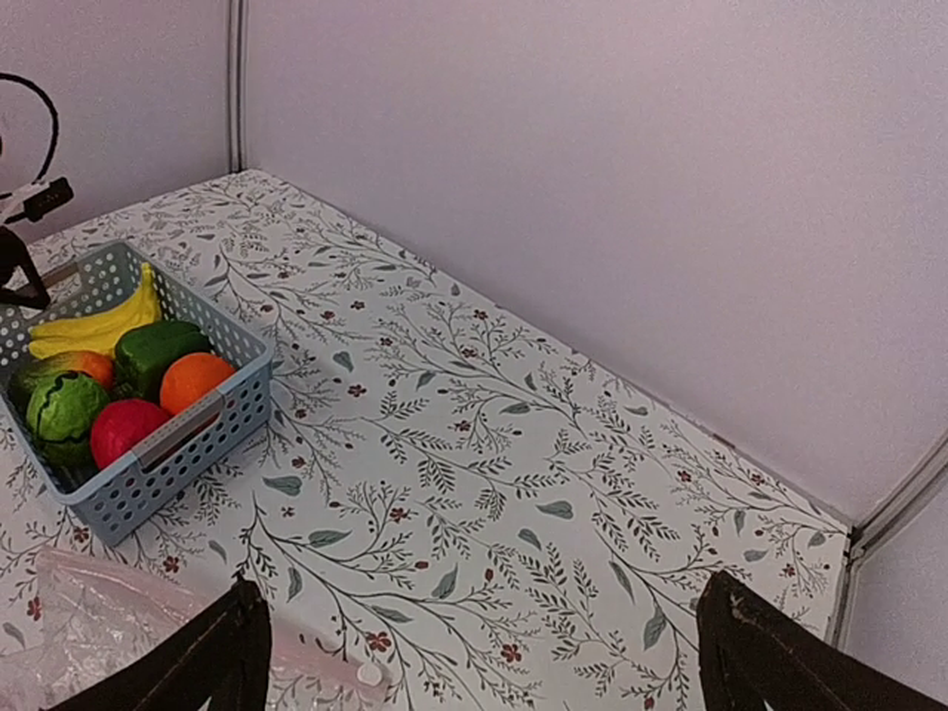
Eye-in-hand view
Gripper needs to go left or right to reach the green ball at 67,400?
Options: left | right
left
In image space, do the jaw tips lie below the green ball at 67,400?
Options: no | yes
yes
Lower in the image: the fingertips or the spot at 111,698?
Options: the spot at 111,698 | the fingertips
the spot at 111,698
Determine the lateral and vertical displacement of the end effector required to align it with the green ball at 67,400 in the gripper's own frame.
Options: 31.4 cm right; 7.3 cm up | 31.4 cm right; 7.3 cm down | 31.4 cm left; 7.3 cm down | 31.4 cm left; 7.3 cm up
31.4 cm left; 7.3 cm down
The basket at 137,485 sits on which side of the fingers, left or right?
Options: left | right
left
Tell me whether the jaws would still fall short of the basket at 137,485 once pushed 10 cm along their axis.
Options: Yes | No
Yes
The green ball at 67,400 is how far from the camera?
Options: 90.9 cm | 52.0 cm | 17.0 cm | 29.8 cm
29.8 cm
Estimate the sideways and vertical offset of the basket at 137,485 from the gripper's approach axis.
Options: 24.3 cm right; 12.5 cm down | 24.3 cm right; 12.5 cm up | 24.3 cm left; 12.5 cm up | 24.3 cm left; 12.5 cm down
24.3 cm left; 12.5 cm down
